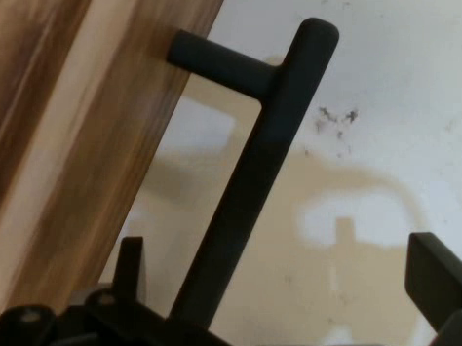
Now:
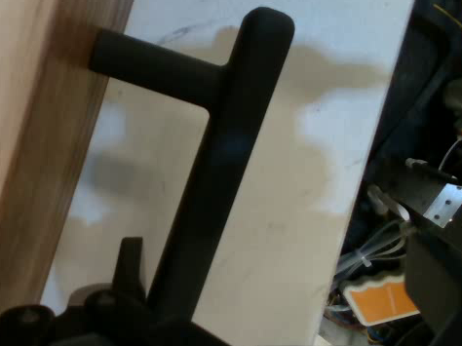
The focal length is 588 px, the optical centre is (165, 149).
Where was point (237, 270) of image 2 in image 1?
out of view
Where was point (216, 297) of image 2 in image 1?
out of view
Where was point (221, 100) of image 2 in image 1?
moved
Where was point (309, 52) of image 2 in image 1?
out of view
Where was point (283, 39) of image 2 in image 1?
moved
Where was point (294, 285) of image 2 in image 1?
out of view
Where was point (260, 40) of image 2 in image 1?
moved
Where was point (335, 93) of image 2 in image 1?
out of view
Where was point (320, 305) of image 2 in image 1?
out of view
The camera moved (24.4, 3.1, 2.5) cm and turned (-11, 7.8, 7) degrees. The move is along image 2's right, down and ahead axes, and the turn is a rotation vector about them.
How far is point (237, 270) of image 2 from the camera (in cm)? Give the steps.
Same point in image 1: out of view, so can't triangulate
Estimated depth ~ 24.9 cm
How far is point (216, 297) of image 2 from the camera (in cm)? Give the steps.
Same point in image 1: out of view, so can't triangulate
Estimated depth ~ 25.1 cm
